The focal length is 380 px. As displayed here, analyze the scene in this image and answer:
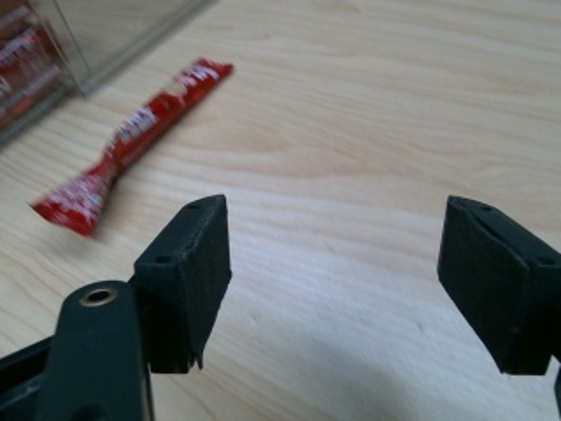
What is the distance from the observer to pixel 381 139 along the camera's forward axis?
0.20 m

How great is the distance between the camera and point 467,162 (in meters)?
0.19

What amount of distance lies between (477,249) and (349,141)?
12.9cm

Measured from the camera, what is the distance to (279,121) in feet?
0.71

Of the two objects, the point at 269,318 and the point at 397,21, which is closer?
the point at 269,318

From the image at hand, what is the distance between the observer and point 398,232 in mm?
164

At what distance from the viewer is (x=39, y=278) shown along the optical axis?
0.16 metres

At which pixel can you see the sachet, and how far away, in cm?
[134, 139], 19.8 cm

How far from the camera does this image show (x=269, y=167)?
0.636 feet

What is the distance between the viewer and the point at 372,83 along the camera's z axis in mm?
233

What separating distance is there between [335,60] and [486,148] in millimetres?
114

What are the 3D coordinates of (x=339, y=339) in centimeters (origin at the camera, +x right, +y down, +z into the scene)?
(2.2, 4.7, 13.8)

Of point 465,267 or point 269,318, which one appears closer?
point 465,267

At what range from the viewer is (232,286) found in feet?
0.51

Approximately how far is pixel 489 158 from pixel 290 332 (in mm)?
134

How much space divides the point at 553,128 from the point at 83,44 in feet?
0.89

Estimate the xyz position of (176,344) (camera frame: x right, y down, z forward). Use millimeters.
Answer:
(-20, 26, 75)

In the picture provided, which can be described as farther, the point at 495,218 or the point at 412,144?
the point at 412,144
